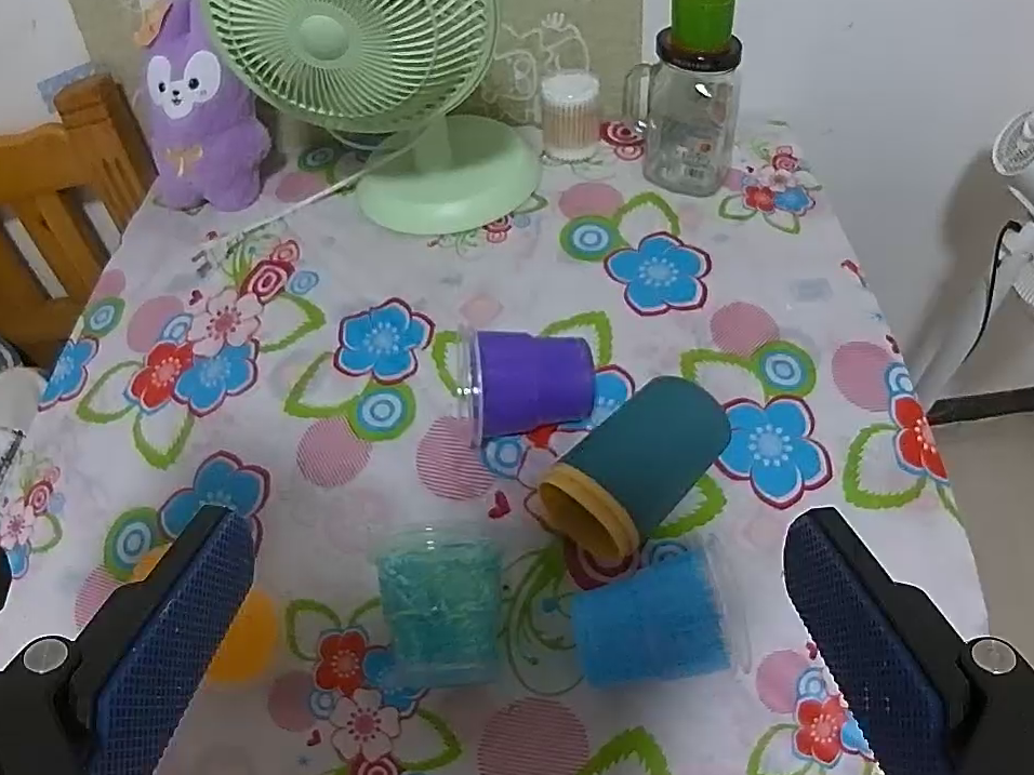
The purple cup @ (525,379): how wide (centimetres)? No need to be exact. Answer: roughly 8 centimetres
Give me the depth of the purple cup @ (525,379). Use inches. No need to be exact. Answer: roughly 16 inches
